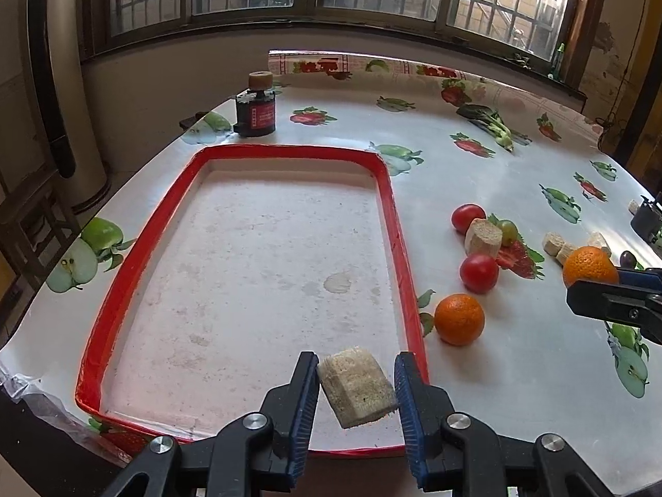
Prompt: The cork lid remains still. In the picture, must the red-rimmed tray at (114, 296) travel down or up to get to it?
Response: up

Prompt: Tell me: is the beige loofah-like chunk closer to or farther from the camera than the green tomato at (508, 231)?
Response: closer

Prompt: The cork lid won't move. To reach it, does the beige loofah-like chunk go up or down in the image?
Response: up

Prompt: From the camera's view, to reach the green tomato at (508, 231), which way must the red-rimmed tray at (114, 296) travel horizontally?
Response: right

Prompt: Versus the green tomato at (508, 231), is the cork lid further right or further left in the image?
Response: left

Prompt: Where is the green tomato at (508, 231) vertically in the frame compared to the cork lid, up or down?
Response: down

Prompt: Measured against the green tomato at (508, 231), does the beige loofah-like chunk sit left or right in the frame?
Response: left

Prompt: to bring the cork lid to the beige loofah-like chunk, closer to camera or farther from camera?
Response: closer

